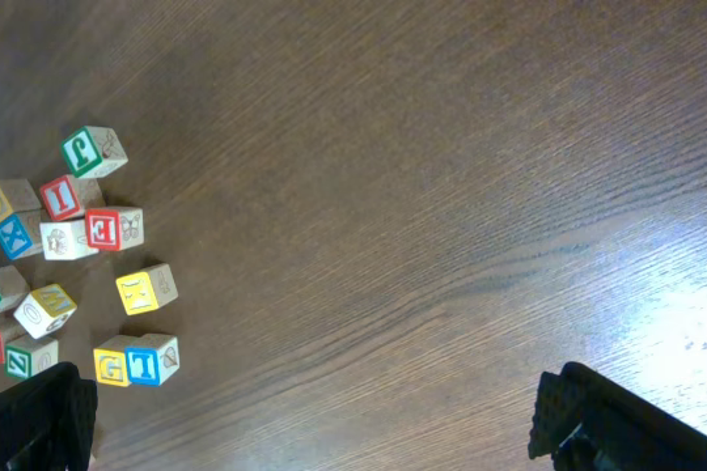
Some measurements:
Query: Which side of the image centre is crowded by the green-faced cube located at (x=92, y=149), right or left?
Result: Left
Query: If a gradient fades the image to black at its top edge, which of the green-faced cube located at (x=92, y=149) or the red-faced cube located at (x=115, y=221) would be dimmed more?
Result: The green-faced cube
